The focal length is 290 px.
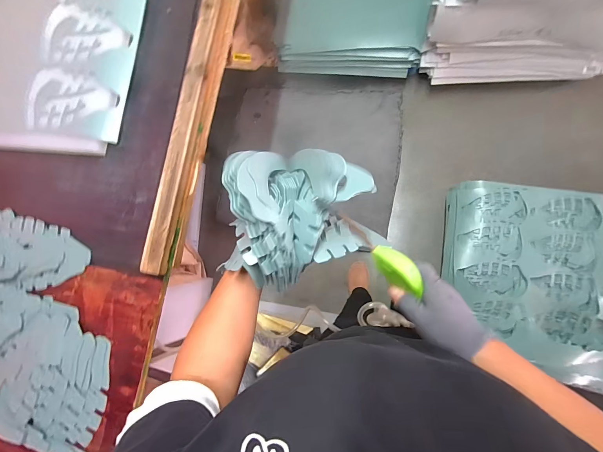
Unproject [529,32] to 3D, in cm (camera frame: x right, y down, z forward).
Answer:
(72.7, -61.8, 93.2)

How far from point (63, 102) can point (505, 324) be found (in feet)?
4.219

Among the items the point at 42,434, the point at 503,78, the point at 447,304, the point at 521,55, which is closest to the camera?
the point at 447,304

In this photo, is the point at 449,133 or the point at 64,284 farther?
the point at 449,133

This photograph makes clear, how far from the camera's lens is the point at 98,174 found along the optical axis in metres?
0.513

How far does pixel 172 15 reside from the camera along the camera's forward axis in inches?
20.78

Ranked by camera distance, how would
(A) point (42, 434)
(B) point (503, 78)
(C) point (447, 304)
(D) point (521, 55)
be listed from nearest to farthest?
(C) point (447, 304) → (A) point (42, 434) → (D) point (521, 55) → (B) point (503, 78)

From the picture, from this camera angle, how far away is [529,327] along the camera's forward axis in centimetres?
91.9

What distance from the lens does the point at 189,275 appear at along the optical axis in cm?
123.1

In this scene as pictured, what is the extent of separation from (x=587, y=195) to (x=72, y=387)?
4.629ft

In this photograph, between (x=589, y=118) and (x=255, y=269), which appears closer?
(x=255, y=269)

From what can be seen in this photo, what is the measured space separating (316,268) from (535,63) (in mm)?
1157

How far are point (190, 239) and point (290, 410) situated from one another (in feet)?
4.471

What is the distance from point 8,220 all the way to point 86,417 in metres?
0.371

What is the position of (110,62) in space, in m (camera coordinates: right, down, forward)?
(-0.338, -0.289, 0.517)

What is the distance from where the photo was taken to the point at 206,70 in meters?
0.491

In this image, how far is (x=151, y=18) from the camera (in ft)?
1.719

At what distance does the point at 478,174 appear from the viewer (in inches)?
51.30

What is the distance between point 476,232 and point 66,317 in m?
1.134

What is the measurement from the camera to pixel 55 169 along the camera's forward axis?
1.729 feet

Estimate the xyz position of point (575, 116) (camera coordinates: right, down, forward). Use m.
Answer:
(1.059, -0.423, 1.129)

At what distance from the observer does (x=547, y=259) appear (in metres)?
0.932

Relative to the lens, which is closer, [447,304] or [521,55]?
[447,304]
